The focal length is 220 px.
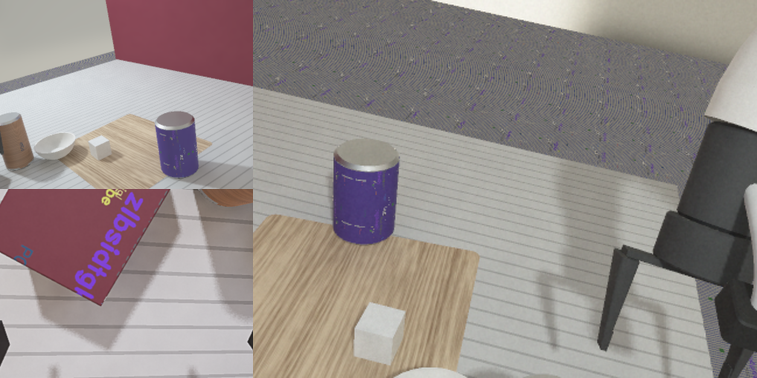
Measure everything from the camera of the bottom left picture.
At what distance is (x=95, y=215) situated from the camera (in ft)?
0.308

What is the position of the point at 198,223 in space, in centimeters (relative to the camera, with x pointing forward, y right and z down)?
(18.3, 5.7, -4.9)

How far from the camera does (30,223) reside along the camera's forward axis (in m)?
0.089

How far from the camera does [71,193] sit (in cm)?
9.0

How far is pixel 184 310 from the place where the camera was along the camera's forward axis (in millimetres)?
195

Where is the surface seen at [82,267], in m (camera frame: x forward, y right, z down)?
(0.097, -0.019, -0.007)

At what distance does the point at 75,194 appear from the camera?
0.091m

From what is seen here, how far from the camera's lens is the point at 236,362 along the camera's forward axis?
217mm

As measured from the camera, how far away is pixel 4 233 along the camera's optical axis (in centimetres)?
8.7

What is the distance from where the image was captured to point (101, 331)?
0.182 metres

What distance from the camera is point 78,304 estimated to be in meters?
0.174
